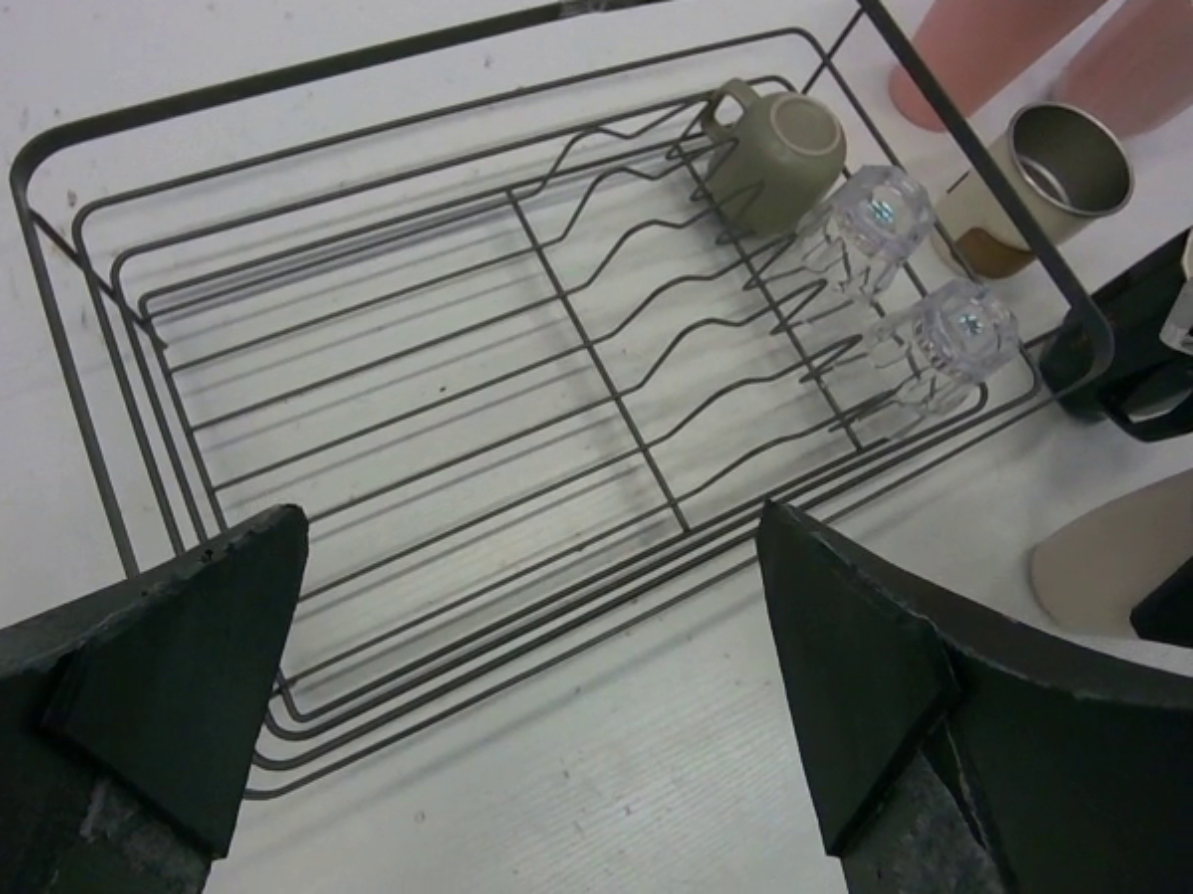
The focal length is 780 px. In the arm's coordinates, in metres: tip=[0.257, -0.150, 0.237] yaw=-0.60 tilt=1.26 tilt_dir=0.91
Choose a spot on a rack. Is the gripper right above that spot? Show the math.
Rack: at (473, 329)
Where the gripper would land: (457, 676)
Offset right in the picture ≈ -0.002 m
Offset up in the picture ≈ 0.173 m
Picture right, in the arm's axes = (cos(yaw), sin(yaw)) = (cos(-0.60), sin(-0.60)) = (0.825, -0.565)
Picture up, in the arm's axes = (-sin(yaw), cos(yaw)) = (0.565, 0.825)
Move = offset right × picture right + offset up × picture up = -0.002 × (0.825, -0.565) + 0.173 × (0.565, 0.825) = (0.096, 0.144) m
New position = tip + move = (0.257, -0.150) + (0.096, 0.144) = (0.353, -0.006) m
Length of the move = √(0.096² + 0.144²) = 0.173 m
Lined up (within 0.02 m)? 0.173 ≥ 0.02, so no
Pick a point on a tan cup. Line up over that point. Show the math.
Tan cup: at (779, 156)
Where the gripper would land: (457, 676)
Offset right in the picture ≈ 0.146 m
Offset up in the picture ≈ 0.249 m
Picture right, in the arm's axes = (cos(yaw), sin(yaw)) = (cos(-0.60), sin(-0.60)) = (0.825, -0.565)
Picture up, in the arm's axes = (-sin(yaw), cos(yaw)) = (0.565, 0.825)
Move = offset right × picture right + offset up × picture up = 0.146 × (0.825, -0.565) + 0.249 × (0.565, 0.825) = (0.261, 0.123) m
New position = tip + move = (0.257, -0.150) + (0.261, 0.123) = (0.518, -0.027) m
Length of the move = √(0.261² + 0.123²) = 0.289 m
Already lined up (within 0.02 m)? 0.289 ≥ 0.02, so no
